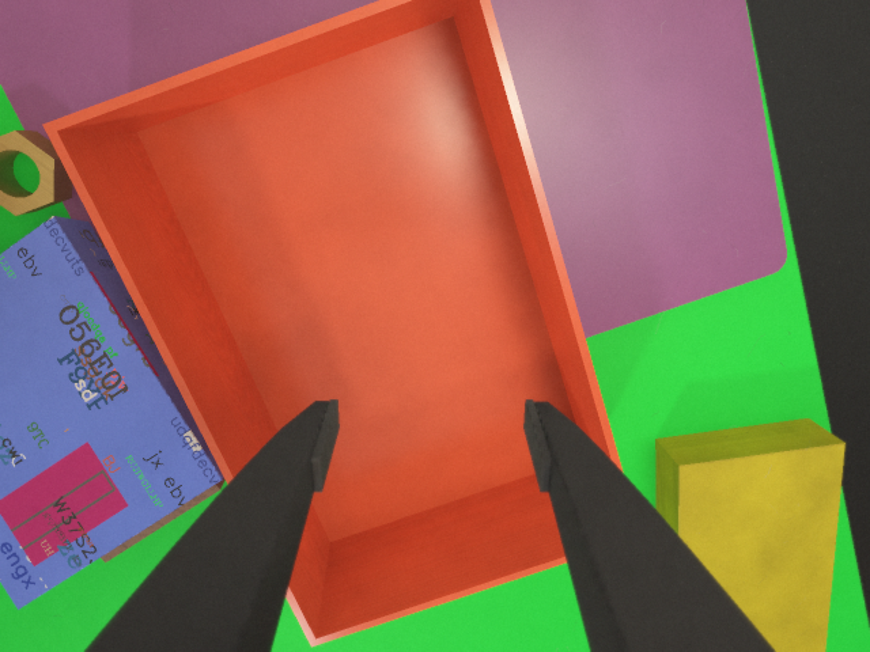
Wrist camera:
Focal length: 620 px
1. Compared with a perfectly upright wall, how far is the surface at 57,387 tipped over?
approx. 73°
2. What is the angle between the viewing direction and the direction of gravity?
approx. 18°
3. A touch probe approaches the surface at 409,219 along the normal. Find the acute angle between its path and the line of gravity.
approx. 0°
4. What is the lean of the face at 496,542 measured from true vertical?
approx. 0°
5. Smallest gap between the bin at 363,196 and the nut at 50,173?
approx. 0.04 m
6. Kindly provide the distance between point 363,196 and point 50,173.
approx. 0.16 m
